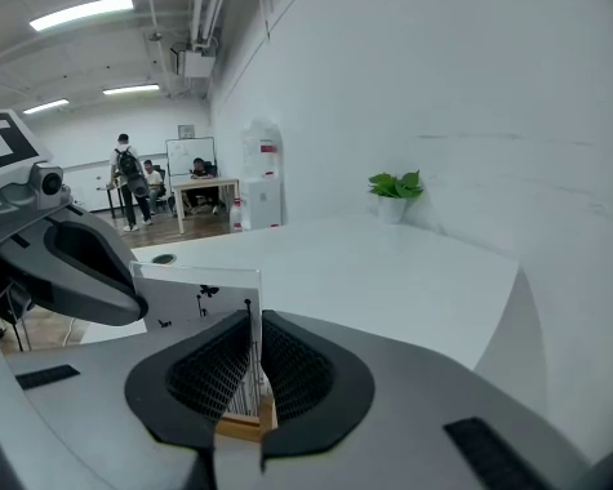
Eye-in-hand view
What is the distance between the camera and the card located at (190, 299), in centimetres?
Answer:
10.4
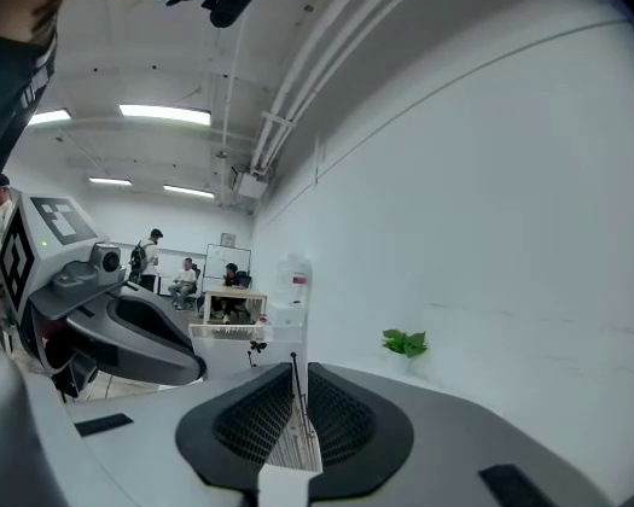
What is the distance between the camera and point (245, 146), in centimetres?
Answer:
262.5
